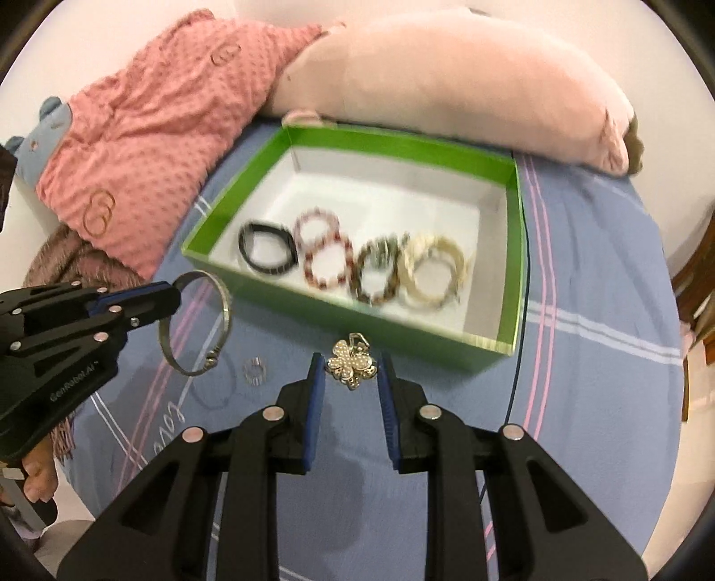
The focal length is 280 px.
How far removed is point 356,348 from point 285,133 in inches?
11.59

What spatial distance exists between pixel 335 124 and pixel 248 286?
1.103 ft

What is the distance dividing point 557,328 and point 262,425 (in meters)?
0.276

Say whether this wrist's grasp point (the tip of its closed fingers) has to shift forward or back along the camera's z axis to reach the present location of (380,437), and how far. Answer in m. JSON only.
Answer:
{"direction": "forward", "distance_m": 0.069}

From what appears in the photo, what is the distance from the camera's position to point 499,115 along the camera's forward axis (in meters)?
0.278

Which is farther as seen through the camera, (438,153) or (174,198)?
(174,198)

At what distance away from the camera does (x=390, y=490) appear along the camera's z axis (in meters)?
0.176

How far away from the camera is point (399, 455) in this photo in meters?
0.066

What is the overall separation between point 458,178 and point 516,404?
242 millimetres

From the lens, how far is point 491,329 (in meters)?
0.201

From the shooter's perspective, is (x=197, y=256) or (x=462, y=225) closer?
(x=197, y=256)

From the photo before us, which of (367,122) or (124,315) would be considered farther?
(367,122)

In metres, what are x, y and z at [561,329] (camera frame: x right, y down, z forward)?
(0.211, 0.038, 0.219)

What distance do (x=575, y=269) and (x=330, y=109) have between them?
0.415m

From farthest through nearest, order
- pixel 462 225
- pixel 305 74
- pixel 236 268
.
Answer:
pixel 305 74
pixel 462 225
pixel 236 268

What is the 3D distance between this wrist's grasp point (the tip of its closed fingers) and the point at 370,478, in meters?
0.125

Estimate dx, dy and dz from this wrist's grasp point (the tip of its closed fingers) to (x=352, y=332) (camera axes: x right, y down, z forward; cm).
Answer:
(-0.2, -0.4, 9.1)

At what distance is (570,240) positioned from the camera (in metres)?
0.265

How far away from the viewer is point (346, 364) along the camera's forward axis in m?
0.119

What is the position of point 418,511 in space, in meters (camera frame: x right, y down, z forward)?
(0.053, 0.176, 0.164)

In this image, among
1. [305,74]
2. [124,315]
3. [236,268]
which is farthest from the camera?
[305,74]

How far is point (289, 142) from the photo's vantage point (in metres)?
0.312

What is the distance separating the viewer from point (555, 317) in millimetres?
226

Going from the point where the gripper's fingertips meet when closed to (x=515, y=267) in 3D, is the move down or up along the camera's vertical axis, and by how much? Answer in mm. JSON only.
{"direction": "up", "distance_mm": 55}

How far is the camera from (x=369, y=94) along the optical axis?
0.325 m

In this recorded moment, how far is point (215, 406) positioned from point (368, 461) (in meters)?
0.147

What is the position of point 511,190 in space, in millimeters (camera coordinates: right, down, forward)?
(162, -103, 235)
